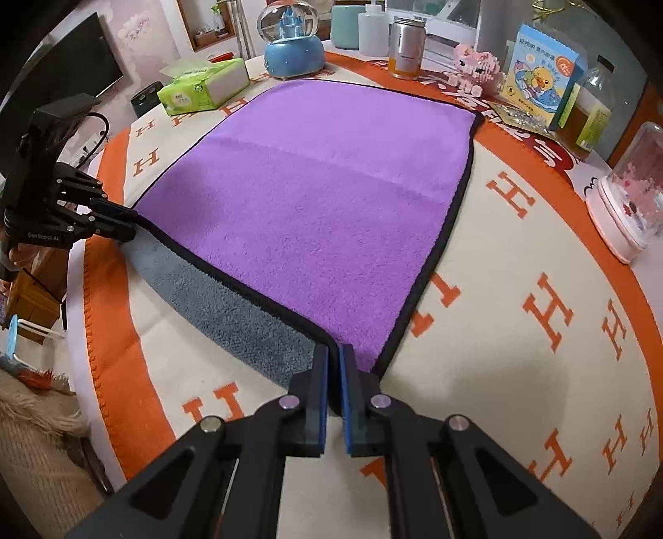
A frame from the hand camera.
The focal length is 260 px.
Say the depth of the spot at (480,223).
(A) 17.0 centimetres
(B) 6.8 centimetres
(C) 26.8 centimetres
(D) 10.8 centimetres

A

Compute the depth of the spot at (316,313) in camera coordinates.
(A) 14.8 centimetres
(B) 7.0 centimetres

A

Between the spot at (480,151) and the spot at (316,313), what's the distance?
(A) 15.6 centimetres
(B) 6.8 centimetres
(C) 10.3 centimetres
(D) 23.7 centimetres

D

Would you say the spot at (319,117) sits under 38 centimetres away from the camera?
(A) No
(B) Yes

B

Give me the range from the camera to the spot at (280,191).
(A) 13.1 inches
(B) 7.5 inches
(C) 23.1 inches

B

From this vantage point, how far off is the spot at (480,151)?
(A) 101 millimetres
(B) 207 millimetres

B

